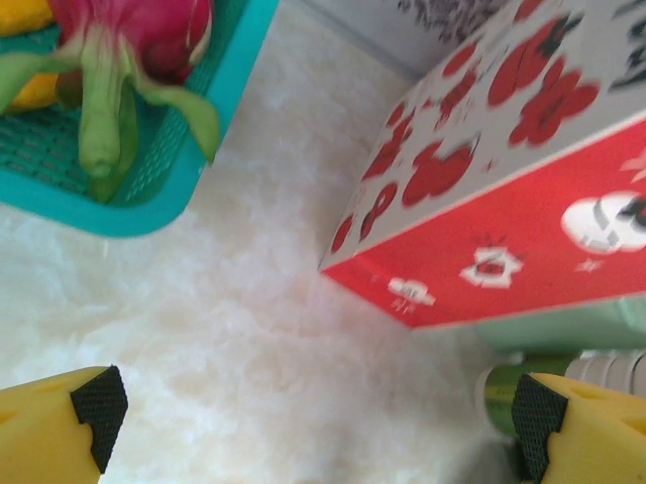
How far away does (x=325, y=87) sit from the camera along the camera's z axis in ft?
1.287

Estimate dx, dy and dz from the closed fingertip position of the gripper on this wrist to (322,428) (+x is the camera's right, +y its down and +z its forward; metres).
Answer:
(0.004, 0.105, 0.208)

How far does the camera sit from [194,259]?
11.37 inches

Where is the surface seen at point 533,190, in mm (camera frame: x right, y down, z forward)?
(98, -25, 178)

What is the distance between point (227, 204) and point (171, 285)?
0.077 meters

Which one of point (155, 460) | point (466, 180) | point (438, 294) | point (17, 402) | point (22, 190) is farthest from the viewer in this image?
point (438, 294)

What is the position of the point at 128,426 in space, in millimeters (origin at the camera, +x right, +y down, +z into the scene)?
(-116, 112, 243)

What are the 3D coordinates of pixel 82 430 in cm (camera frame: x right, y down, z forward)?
(-4.7, 3.7, 7.9)

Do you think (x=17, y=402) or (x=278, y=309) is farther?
(x=278, y=309)

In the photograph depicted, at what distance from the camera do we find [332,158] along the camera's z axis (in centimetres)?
37.3

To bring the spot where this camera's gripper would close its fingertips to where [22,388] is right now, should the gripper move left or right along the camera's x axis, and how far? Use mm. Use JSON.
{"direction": "left", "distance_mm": 59}

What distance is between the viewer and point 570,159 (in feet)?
0.513

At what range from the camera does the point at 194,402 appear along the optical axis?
26.4 cm

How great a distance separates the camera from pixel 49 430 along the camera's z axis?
70mm

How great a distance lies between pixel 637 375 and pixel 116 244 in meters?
0.342

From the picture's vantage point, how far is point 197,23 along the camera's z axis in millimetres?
232

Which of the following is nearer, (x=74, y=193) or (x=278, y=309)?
(x=74, y=193)

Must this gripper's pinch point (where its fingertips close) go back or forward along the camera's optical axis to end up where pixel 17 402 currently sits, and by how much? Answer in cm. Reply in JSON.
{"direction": "back", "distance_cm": 2.1}

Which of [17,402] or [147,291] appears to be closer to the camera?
[17,402]

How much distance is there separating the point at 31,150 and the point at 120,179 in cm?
9.1

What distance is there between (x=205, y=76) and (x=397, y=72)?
0.291 meters

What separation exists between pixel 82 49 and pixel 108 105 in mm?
30

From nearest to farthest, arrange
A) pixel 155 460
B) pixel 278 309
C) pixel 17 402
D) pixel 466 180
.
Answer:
pixel 17 402 → pixel 466 180 → pixel 155 460 → pixel 278 309

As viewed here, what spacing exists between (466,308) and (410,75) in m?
0.309

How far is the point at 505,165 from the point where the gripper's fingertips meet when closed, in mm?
142

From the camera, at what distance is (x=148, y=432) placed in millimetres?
247

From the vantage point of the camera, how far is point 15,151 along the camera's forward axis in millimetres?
251
